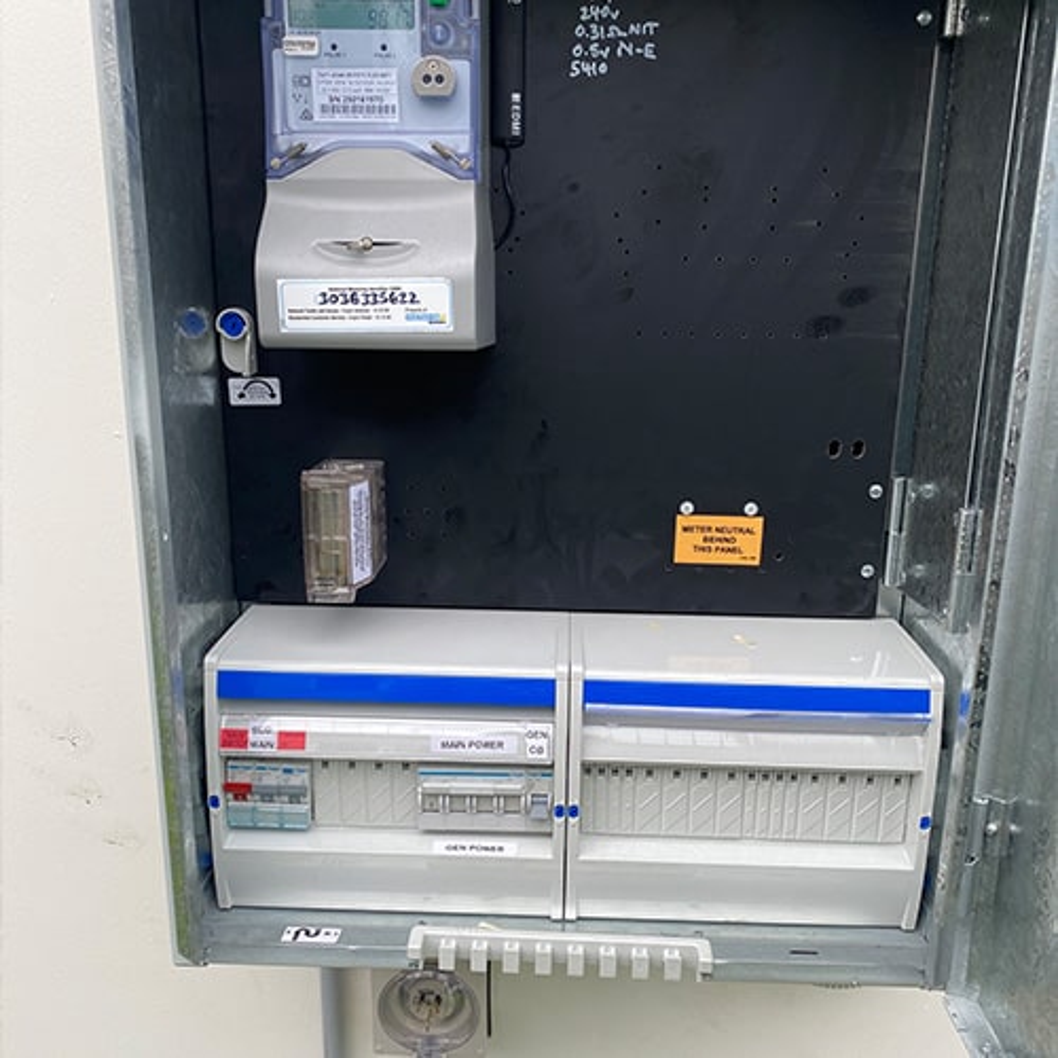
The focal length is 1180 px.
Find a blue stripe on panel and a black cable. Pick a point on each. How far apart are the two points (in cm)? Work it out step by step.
Blue stripe on panel: at (386, 686), depth: about 81.7 cm
Black cable: at (511, 199), depth: about 86.1 cm
Difference across the image: about 36.1 cm
Depth difference = 86.1 - 81.7 = 4.4 cm
Total distance = sqrt(difference across the image^2 + depth difference^2) = sqrt(36.1^2 + 4.4^2) = 36.4 cm
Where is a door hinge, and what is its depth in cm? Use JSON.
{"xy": [963, 568], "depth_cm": 79.0}
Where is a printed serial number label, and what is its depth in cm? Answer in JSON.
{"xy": [367, 305], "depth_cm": 78.3}
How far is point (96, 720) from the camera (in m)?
1.003
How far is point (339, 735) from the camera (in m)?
0.820
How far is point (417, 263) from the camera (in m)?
0.781
